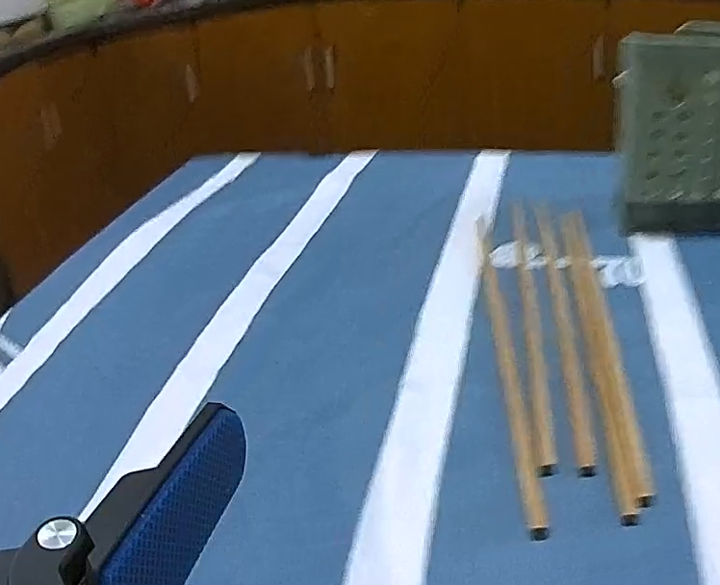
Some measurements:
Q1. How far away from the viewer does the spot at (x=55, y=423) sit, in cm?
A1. Roughly 28.9 cm from the viewpoint.

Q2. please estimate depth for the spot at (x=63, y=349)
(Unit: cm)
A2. It's about 34.8 cm away.

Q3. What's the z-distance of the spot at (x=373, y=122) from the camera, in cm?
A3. Looks like 156.0 cm.

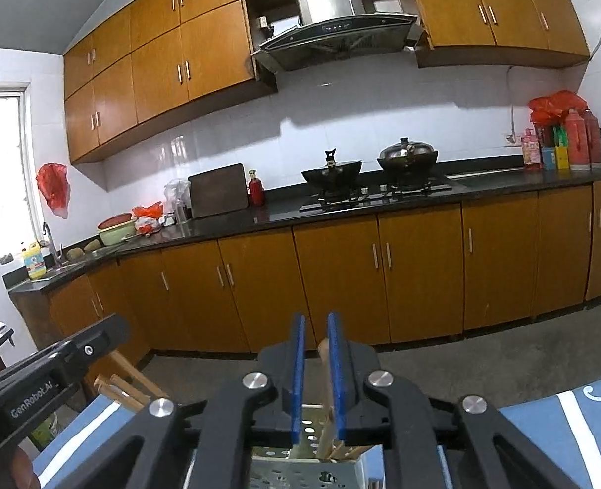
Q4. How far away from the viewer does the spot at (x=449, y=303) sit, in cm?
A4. Roughly 131.5 cm from the viewpoint.

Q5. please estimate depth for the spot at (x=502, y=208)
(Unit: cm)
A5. It's about 113.3 cm away.

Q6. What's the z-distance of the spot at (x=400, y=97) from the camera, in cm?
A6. Looks like 159.7 cm.

